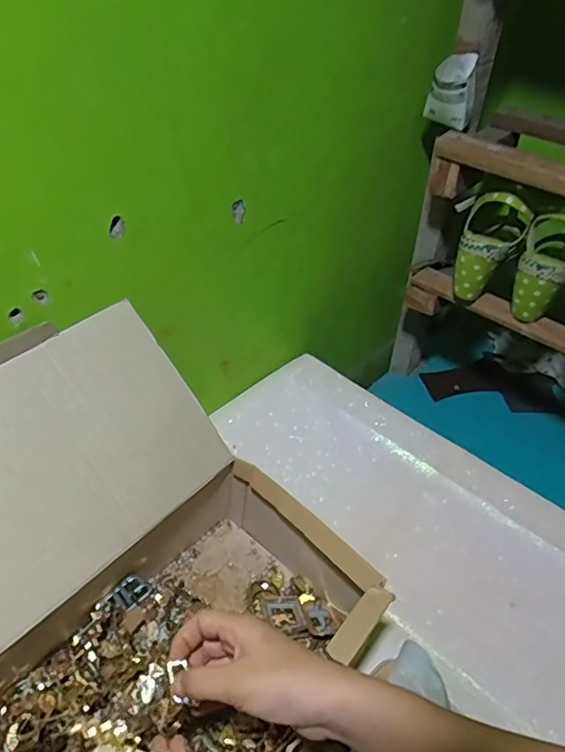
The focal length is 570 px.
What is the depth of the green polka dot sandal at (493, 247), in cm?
76.3
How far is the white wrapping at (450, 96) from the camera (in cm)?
72.5
